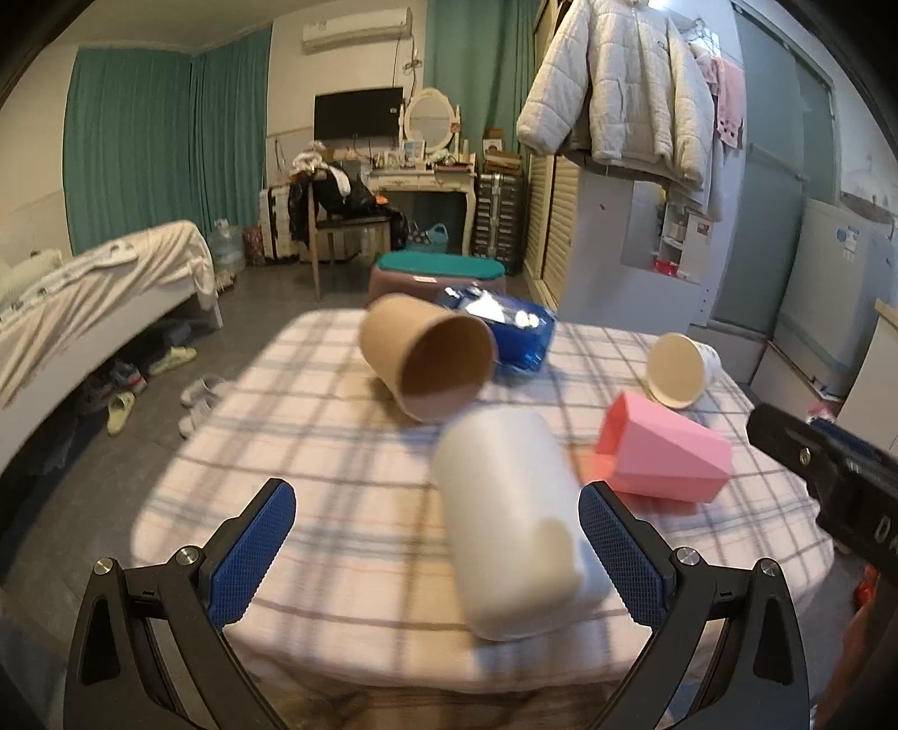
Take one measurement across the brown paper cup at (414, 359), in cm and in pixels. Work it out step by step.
True span ≈ 11.5 cm
Edge pixels: (356, 340), (486, 382)
Span in the image = sqrt((486 - 356)^2 + (382 - 340)^2) = 137 px
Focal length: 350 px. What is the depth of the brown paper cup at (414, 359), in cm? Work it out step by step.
Distance = focal length * true span / span in the image = 350 * 11.5 / 137 = 29.4 cm
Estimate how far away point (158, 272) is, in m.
1.034
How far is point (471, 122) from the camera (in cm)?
200.0
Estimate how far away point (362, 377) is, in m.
0.317
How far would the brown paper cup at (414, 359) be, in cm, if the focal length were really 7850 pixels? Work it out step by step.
Distance = focal length * true span / span in the image = 7850 * 11.5 / 137 = 658.9 cm
